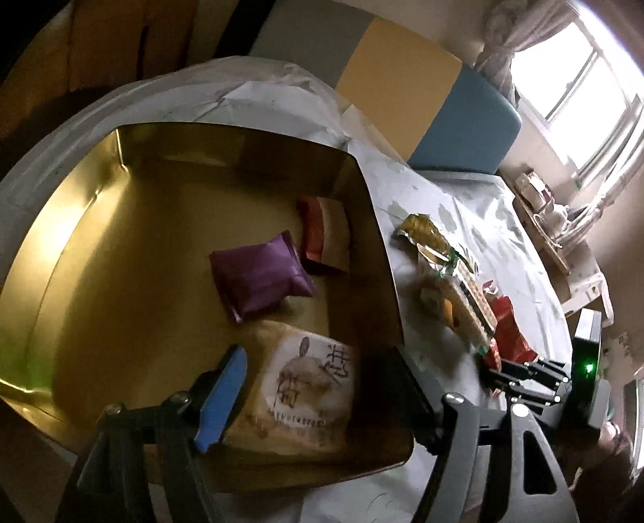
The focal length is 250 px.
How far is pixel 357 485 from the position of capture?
0.427 feet

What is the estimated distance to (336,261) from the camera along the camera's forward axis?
20.8 cm

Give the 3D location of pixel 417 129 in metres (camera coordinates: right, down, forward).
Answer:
(0.384, -0.571, 0.753)

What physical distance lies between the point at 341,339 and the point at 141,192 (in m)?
0.233

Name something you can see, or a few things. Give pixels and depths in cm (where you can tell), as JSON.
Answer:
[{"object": "purple packet", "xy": [260, 276], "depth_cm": 15.5}, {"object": "gold tin", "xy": [97, 225]}]

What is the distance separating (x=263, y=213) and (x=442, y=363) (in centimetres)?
22.8

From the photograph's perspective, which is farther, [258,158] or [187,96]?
[187,96]

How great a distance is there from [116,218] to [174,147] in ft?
0.330

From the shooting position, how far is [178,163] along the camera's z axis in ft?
0.720

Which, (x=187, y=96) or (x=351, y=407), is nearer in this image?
(x=351, y=407)

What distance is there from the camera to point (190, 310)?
0.517 ft

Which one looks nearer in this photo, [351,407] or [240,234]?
[351,407]

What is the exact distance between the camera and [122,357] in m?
0.123

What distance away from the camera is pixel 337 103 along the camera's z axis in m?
0.708

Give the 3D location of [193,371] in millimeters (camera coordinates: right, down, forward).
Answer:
(-79, 59, 138)

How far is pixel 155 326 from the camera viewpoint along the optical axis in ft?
0.468

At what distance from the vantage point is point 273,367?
131 millimetres

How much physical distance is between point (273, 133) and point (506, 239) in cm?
57.5
